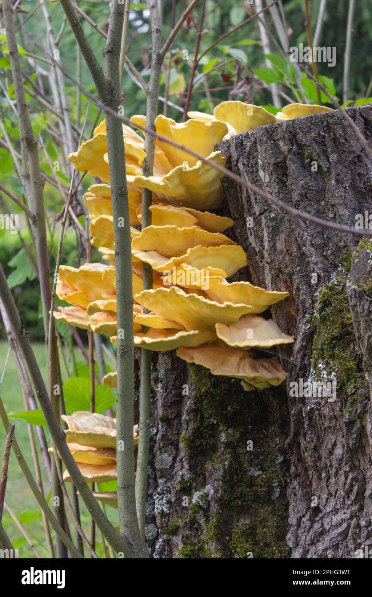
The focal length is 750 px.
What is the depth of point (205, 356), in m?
0.927
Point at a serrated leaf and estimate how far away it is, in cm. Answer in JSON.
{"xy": [83, 395], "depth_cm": 106.8}
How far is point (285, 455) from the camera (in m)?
0.951
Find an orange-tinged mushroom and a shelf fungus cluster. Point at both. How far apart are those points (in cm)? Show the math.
Orange-tinged mushroom: at (190, 309), depth ≈ 89.4 cm
Shelf fungus cluster: at (174, 263), depth ≈ 91.0 cm
Difference in the image plane ≈ 5.9 cm
Depth difference = 91.0 - 89.4 = 1.6 cm
Total distance = √(difference in the image plane² + depth difference²) = √(5.9² + 1.6²) = 6.1 cm
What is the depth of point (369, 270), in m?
0.768
